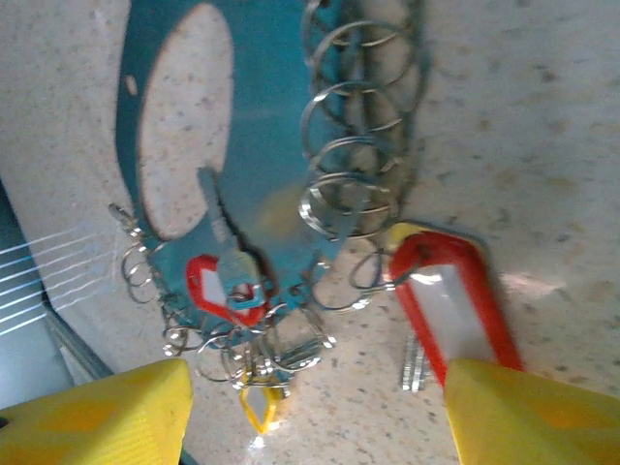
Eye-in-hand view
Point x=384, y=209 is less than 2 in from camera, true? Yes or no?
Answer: no
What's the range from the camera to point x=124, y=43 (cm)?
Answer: roughly 14.5 cm
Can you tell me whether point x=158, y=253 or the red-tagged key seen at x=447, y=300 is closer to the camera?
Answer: the red-tagged key seen at x=447, y=300
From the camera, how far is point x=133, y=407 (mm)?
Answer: roughly 68 mm
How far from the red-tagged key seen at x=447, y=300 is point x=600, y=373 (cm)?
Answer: roughly 3.1 cm
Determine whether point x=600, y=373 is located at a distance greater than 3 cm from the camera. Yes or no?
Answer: yes
